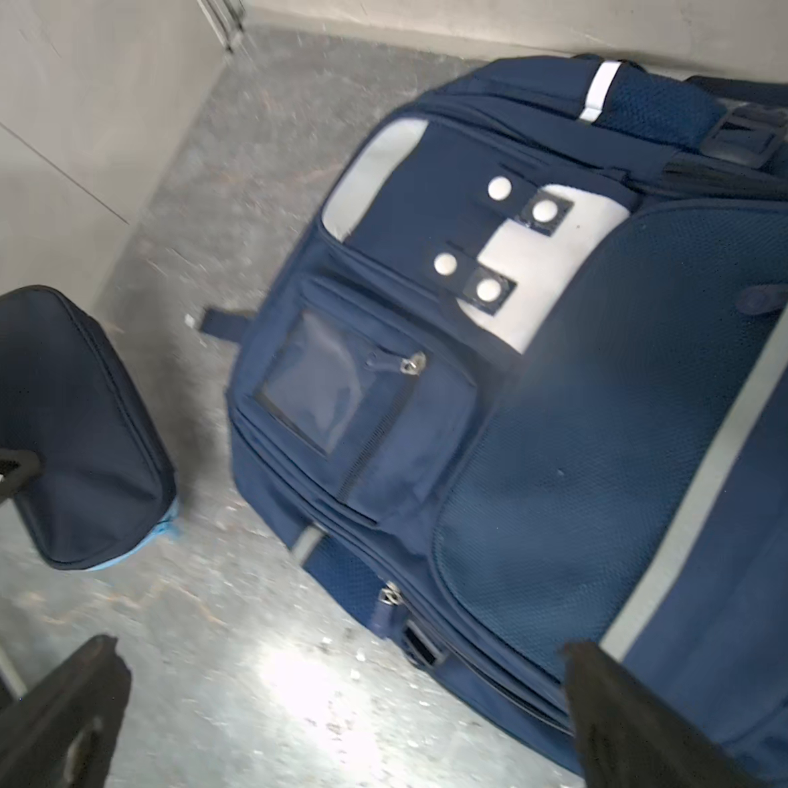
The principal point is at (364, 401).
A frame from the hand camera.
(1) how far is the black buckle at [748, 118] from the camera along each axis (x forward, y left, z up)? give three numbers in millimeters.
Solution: 260, -229, 153
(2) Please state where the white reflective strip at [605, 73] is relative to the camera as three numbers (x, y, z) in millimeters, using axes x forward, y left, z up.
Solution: 297, -167, 202
